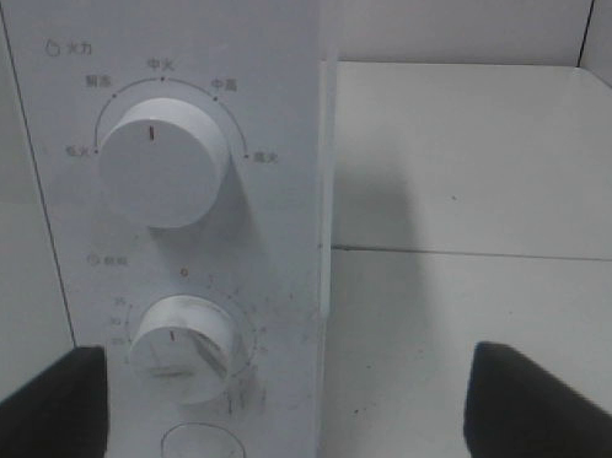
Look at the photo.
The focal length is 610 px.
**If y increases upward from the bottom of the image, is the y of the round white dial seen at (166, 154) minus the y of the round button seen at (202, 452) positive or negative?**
Positive.

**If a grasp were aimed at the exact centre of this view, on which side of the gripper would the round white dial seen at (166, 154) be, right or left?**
Left.

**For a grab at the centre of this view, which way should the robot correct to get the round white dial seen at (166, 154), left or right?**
Left.

